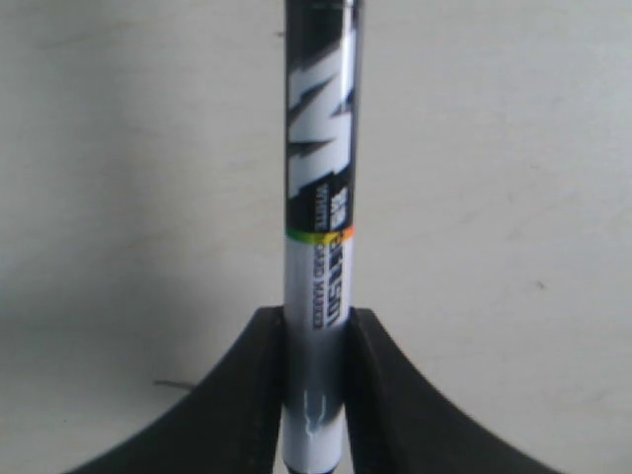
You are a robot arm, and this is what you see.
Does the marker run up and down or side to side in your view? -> Up and down.
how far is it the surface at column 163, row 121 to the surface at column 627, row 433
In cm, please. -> 18.5 cm
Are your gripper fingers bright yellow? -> No, they're black.
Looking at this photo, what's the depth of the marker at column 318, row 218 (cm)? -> 9.2 cm
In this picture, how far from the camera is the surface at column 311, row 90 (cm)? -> 8.5 cm
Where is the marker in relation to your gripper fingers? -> The marker is between my two gripper fingers.
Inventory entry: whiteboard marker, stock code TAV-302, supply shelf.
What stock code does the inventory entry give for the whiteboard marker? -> The stock code for the whiteboard marker is TAV-302.
